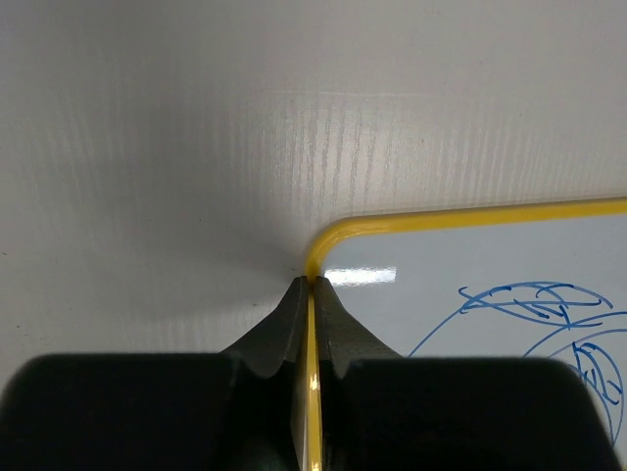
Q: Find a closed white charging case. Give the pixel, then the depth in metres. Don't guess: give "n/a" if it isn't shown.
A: n/a
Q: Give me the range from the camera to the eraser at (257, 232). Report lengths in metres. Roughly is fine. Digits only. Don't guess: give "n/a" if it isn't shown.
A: n/a
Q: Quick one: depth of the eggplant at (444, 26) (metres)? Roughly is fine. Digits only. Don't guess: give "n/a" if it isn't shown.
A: n/a
